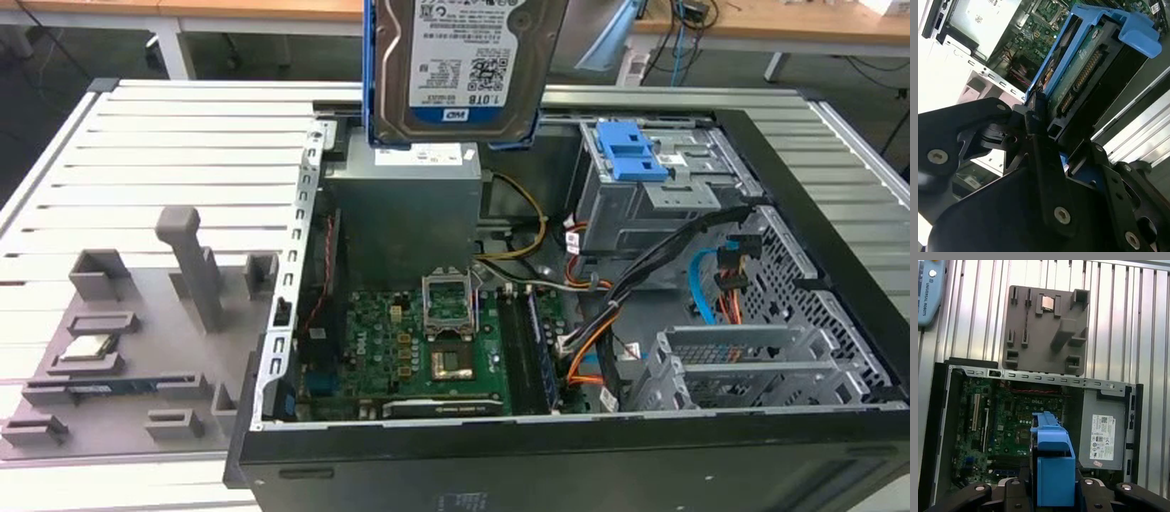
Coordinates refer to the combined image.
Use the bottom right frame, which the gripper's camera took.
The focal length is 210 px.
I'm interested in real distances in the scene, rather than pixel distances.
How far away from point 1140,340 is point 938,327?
0.528 m

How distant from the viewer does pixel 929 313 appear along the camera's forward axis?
1.563ft

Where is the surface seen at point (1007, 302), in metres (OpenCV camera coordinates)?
(-0.094, -0.213, 0.531)

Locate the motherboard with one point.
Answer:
[1010, 417]

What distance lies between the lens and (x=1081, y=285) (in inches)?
22.23

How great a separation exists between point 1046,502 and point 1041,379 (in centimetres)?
25.1

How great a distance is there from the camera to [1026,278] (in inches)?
21.61

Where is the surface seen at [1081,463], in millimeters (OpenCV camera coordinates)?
(66, 135, 362)

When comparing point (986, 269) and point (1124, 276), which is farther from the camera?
point (1124, 276)

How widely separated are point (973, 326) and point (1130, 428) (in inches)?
16.86

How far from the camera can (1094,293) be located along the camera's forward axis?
567 millimetres

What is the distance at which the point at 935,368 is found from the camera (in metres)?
0.332

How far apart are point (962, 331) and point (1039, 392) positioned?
11.66 inches

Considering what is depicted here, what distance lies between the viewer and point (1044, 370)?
0.523m

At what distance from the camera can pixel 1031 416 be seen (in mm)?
495

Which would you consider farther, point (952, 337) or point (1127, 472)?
point (952, 337)

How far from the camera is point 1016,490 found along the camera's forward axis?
0.103m
